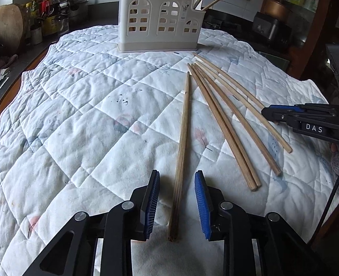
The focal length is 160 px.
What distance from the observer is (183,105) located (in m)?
0.20

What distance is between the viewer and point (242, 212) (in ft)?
0.22

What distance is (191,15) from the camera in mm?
270

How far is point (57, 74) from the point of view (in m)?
0.22

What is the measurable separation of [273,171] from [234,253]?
0.13 meters

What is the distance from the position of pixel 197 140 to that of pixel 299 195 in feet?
0.44

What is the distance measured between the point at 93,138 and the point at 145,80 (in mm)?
122

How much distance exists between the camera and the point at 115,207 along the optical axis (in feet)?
0.24

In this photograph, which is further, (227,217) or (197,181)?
(197,181)

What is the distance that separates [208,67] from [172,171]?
0.780ft

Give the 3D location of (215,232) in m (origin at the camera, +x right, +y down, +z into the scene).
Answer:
(0.021, 0.045, 0.063)

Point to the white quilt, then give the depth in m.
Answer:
[73, 123], 0.156 m

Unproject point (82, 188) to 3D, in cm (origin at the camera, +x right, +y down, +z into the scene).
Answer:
(-7.3, 4.2, 11.4)

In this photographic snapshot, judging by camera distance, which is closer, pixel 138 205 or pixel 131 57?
pixel 138 205

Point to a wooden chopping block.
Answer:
[3,24]

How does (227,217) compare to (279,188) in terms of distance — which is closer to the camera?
(227,217)

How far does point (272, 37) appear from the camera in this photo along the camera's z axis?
78.4cm

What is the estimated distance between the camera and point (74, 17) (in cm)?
59.8

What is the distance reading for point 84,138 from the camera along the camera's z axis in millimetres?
145

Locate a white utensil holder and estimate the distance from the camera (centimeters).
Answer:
[161, 27], 27.4 centimeters
